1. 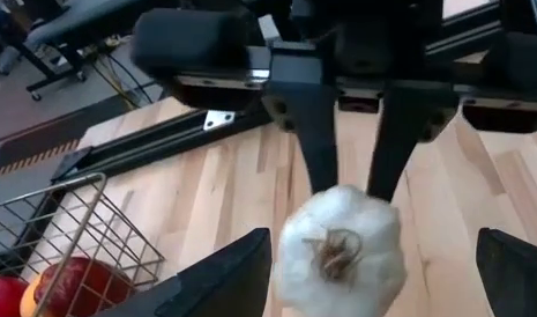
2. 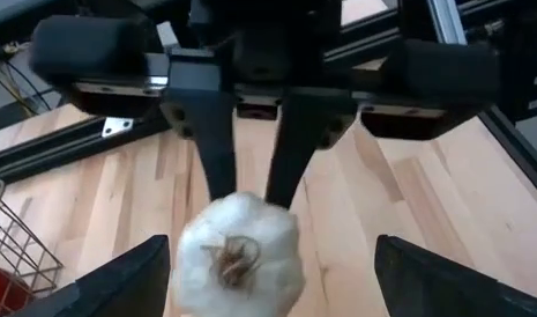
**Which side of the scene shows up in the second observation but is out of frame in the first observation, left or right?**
right

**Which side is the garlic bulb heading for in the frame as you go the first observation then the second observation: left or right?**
left

